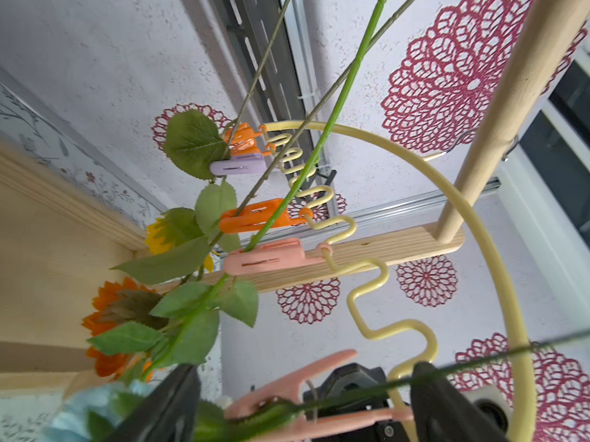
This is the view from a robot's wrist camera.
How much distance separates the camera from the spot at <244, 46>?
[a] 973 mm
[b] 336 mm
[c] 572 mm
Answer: b
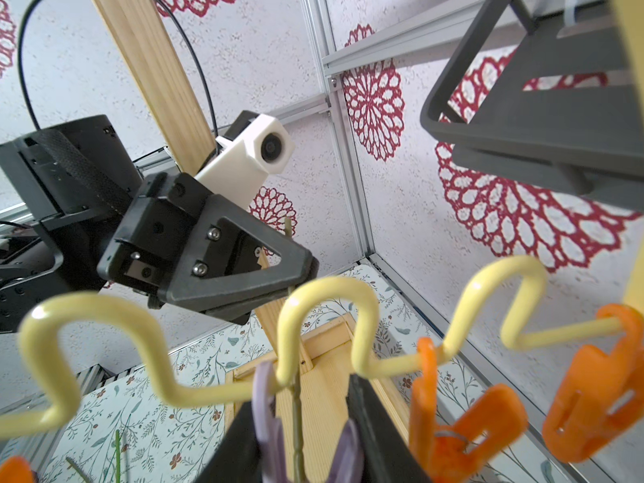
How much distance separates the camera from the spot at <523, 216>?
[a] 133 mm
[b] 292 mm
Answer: b
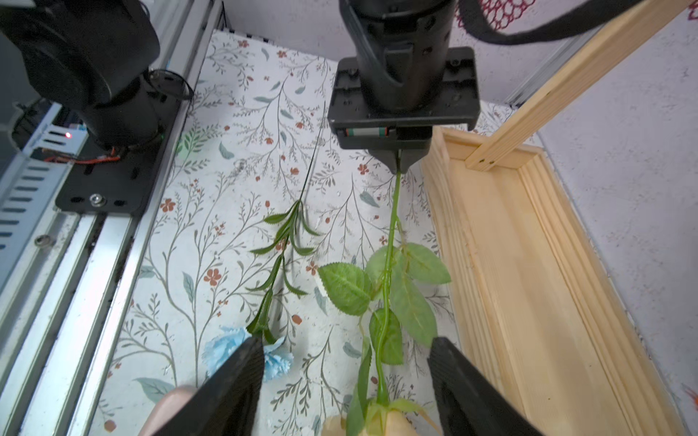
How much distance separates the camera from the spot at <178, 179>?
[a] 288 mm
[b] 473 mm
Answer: a
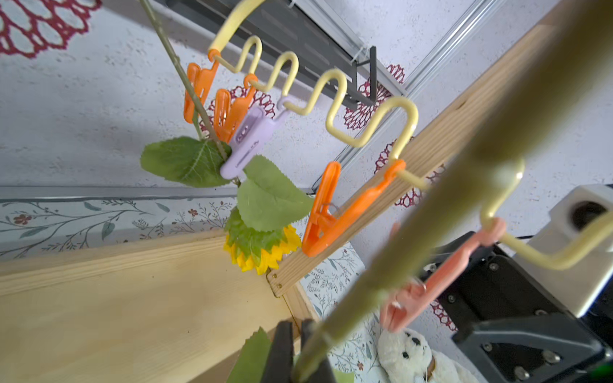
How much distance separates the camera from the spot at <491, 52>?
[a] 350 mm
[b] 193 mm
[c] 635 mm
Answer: c
